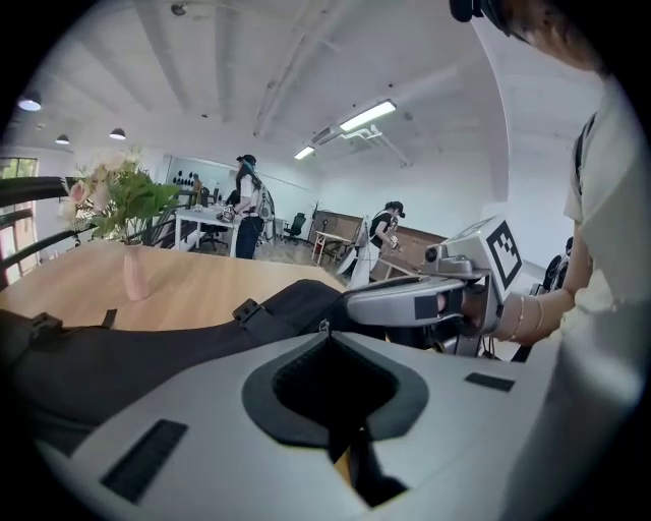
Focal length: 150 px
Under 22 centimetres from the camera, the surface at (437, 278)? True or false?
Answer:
true
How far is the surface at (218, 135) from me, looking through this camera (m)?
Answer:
3.498 metres
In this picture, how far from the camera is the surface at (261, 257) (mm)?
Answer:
3003 millimetres
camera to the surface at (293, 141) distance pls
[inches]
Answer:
158.7 inches
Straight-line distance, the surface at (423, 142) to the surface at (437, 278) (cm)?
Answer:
355.8 centimetres
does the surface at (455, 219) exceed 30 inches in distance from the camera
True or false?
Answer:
true
